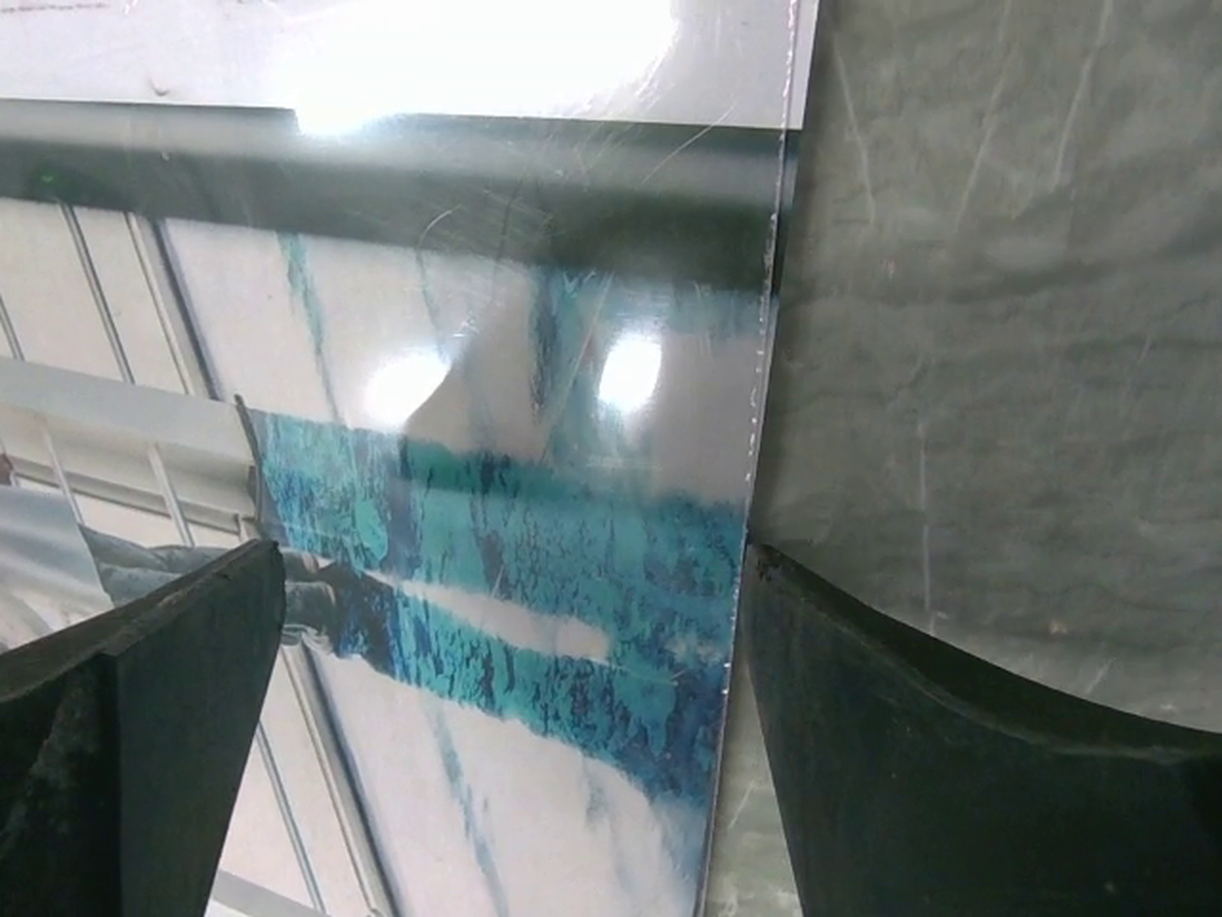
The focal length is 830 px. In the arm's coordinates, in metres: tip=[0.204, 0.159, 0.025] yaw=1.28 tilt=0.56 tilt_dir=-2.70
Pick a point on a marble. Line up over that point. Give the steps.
Marble: pixel (1051, 469)
Going straight down, the gripper lands at: (539, 521)
Error right in the image ≈ 0.082 m
Error up in the image ≈ 0.025 m
Image right, in the arm's axes = (cos(yaw), sin(yaw)) = (cos(1.28), sin(1.28)) = (0.287, 0.958)
Image up, in the arm's axes = (-sin(yaw), cos(yaw)) = (-0.958, 0.287)
Move = error right × image right + error up × image up = 0.082 × (0.287, 0.958) + 0.025 × (-0.958, 0.287) = (0.000, 0.086) m
Target = tip + move = (0.204, 0.159) + (0.000, 0.086) = (0.204, 0.245) m
Length of the move = √(0.000² + 0.086²) = 0.086 m
Lined up already (within 0.02 m)? 0.086 ≥ 0.02, so no
